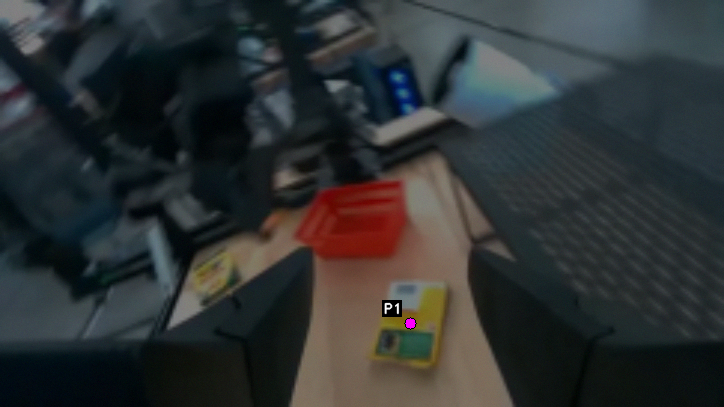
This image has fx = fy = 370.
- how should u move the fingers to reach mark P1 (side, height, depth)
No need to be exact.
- Right: 4 centimetres, down: 21 centimetres and forward: 23 centimetres.
